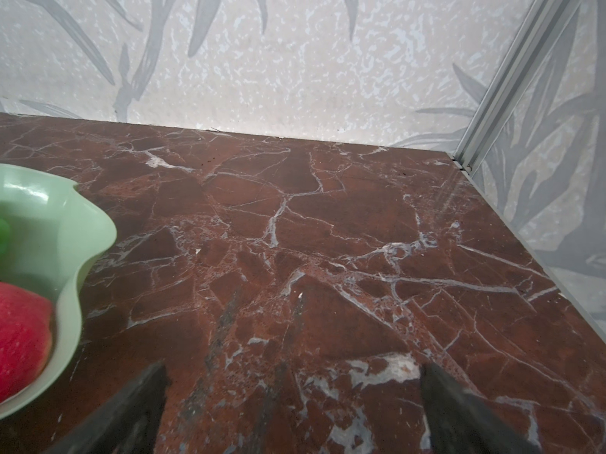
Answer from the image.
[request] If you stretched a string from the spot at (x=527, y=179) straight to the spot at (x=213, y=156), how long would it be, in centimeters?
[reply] 44.6
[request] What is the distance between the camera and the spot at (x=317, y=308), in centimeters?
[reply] 20.7
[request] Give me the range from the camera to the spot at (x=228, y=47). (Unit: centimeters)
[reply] 37.2
